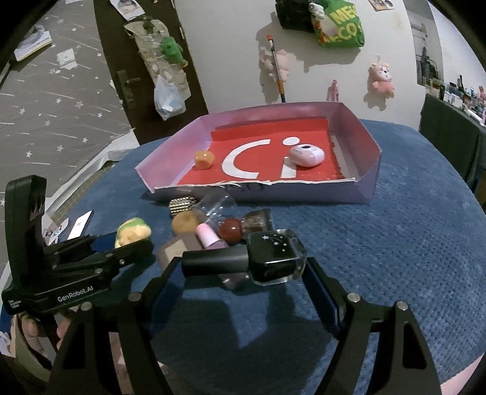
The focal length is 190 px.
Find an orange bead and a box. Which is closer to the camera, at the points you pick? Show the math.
Orange bead: pixel (203, 158), depth ≈ 30.6 cm
Box: pixel (357, 154), depth ≈ 22.5 cm
Comparison: 22.5 < 30.6
Closer to the camera: box
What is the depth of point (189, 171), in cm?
33.2
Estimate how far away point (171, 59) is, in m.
0.869
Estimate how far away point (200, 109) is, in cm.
137.5
